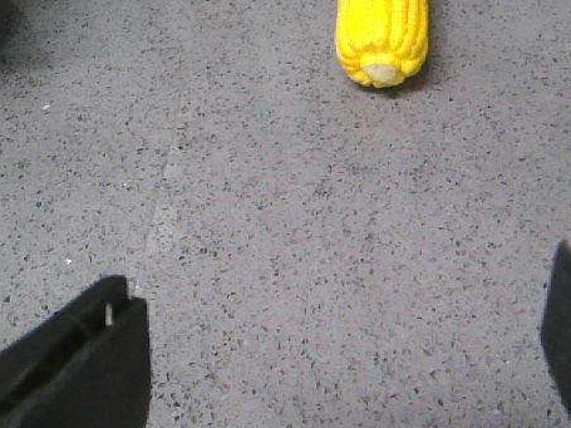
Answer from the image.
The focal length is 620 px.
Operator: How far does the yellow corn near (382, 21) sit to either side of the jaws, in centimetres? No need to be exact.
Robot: Should be 2 centimetres right.
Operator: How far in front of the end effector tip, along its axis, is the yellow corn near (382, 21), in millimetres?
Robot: Close to 227 millimetres.
